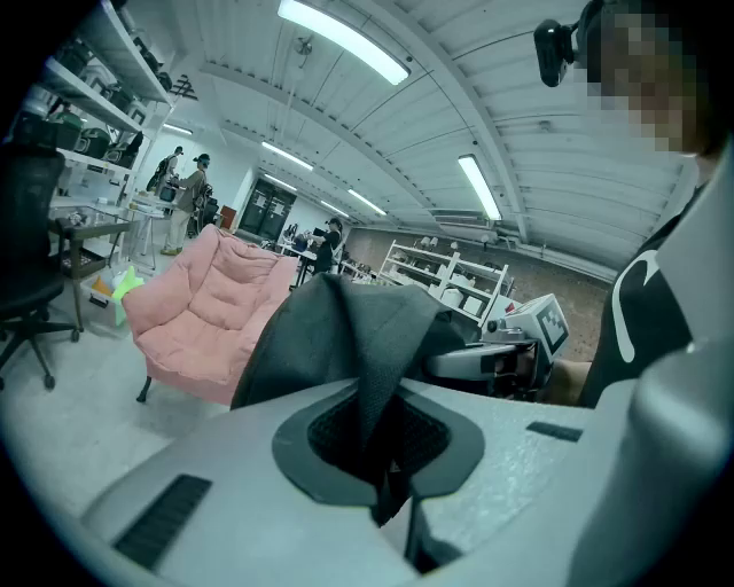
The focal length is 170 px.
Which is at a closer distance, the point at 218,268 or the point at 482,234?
the point at 218,268

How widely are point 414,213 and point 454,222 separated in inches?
52.46

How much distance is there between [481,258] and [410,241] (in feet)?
6.589

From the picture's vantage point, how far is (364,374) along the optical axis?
0.093 metres

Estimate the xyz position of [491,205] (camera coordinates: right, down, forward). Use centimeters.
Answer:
(172.4, -122.6, 200.3)

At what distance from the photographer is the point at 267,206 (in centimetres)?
516.5

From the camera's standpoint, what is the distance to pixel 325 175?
411.7cm

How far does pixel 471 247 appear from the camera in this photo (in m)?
3.388

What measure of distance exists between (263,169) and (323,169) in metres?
2.405

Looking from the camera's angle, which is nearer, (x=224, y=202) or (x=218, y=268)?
(x=218, y=268)

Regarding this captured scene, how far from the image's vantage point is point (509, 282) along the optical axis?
267.9 centimetres

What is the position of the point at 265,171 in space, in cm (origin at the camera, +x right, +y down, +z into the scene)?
(-341.2, -396.9, 448.2)

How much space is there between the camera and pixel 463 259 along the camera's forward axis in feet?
11.215

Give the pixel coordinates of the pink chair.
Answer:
(201, 310)

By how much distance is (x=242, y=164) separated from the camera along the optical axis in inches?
142.54

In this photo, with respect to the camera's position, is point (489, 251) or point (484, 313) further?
point (489, 251)

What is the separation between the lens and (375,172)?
10.743ft

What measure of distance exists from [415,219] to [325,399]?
205.10 inches
